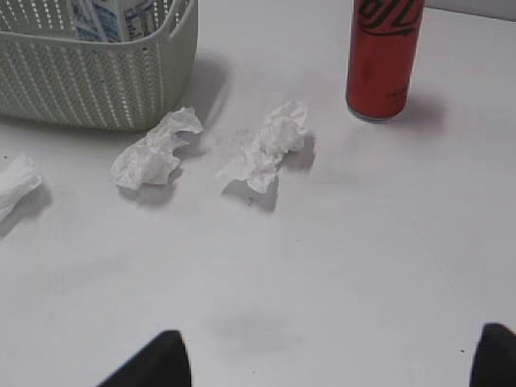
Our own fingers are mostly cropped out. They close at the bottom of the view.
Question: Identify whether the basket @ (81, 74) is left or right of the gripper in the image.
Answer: My answer: left.

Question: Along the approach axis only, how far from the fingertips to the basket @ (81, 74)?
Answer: Still 33.1 centimetres.

